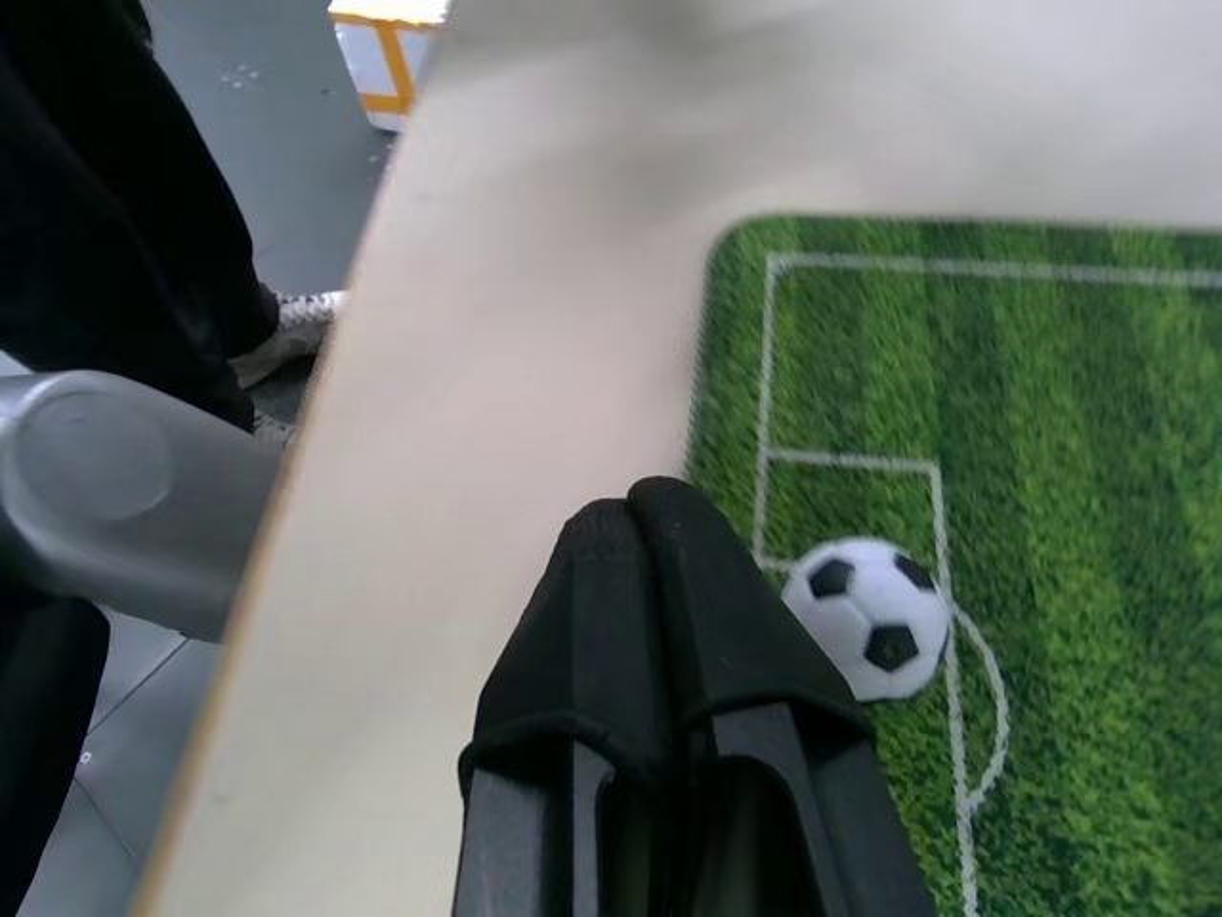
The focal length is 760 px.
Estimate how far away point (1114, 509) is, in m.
0.128
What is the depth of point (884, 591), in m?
0.106
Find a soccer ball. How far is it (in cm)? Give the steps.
Pixel: (871, 606)
Edge pixels: (825, 545), (927, 681)
Size in the image = √((927 - 825)² + (681 - 545)²) = 170 px
Real size ≈ 2.4 cm
Depth = focal length · real size / size in the image = 760 · 2.4 / 170 = 10.7 cm
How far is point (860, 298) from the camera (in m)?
0.152
